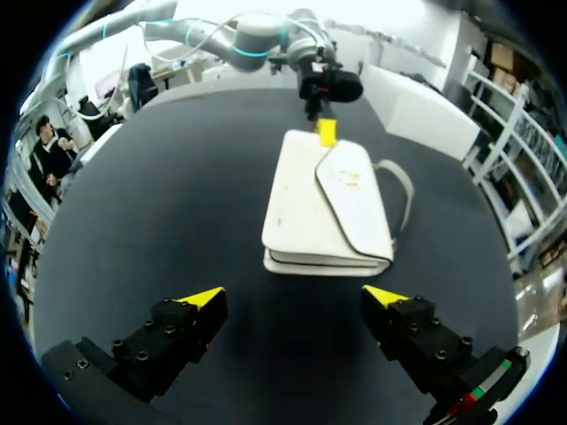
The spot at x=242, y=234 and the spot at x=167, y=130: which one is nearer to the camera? The spot at x=242, y=234.
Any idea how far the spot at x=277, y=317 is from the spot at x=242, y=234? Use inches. Around 4.3 in, point to point.
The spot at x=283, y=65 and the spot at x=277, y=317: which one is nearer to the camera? That would be the spot at x=277, y=317.
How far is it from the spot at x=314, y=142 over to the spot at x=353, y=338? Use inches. 10.0 in or so.
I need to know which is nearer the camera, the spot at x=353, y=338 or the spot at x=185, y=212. It's the spot at x=353, y=338.
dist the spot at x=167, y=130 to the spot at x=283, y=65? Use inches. ~59.1 in
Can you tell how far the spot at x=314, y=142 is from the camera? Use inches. It's roughly 9.9 in from the lens.
